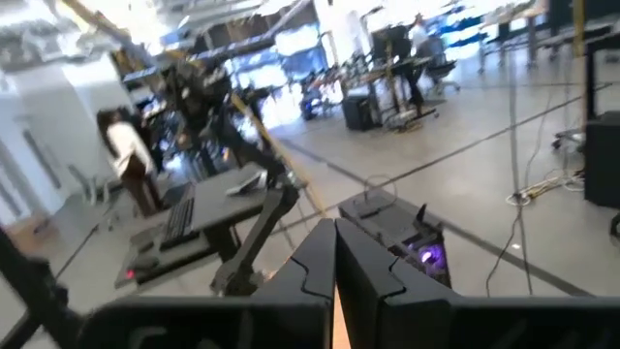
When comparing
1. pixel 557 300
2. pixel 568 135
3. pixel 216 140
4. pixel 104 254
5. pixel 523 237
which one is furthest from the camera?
pixel 104 254

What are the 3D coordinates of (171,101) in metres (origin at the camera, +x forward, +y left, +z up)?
(0.594, 0.256, 0.143)

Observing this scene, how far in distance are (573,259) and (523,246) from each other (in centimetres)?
25.1

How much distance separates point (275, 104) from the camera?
19.042 feet

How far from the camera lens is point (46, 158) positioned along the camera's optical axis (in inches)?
181.89

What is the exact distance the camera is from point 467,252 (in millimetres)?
2111

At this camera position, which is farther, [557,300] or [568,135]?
[568,135]

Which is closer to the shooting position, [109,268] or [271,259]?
[271,259]

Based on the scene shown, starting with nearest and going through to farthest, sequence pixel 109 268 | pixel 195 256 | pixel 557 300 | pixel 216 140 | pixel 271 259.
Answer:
pixel 557 300, pixel 216 140, pixel 195 256, pixel 271 259, pixel 109 268

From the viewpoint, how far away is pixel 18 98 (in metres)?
4.37

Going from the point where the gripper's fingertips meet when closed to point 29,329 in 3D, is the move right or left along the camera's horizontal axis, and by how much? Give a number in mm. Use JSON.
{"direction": "left", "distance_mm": 593}

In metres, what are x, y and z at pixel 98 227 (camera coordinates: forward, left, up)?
(4.622, 3.092, -0.744)

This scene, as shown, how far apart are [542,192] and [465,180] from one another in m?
0.64

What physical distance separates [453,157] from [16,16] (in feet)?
17.38

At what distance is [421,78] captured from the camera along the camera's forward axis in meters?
5.40

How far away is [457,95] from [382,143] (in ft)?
7.07

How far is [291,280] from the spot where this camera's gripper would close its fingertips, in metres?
0.05

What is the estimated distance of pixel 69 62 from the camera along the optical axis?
4.51 metres

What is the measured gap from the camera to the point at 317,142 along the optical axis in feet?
17.55

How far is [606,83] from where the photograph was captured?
352.9cm

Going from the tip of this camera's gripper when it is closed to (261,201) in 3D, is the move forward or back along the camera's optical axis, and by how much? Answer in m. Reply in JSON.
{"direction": "forward", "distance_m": 1.036}

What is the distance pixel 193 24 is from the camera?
16.883 feet

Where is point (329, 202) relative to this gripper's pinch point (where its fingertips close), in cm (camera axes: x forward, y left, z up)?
(322.5, -22.4, -24.7)

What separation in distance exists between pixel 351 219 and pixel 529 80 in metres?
5.16

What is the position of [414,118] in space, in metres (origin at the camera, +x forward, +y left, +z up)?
(5.148, -1.742, 0.951)

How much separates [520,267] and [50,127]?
19.130 feet

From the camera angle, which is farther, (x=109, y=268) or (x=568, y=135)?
(x=109, y=268)
